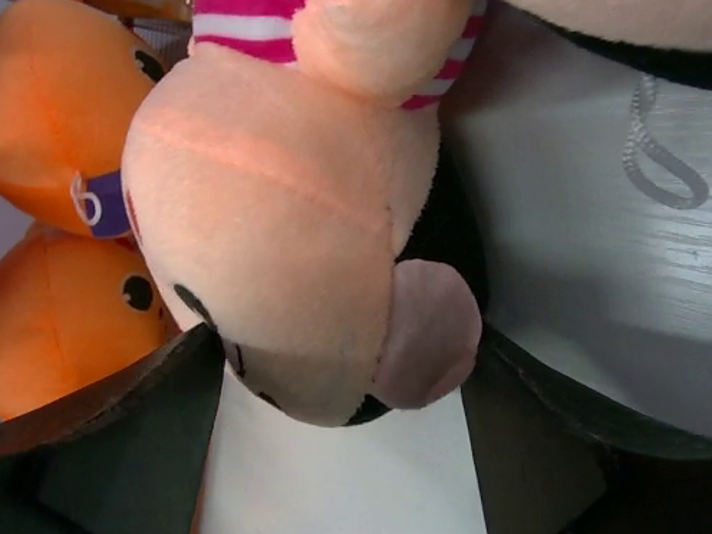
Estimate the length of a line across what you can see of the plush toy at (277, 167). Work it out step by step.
Actual size ≈ 7.6 cm
Endpoints: (124, 167), (437, 169)
Apparent size = √((437 − 124)² + (169 − 167)²) = 313 px
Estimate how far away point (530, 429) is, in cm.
8.7
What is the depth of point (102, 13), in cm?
26.4
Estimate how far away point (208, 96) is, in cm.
12.7
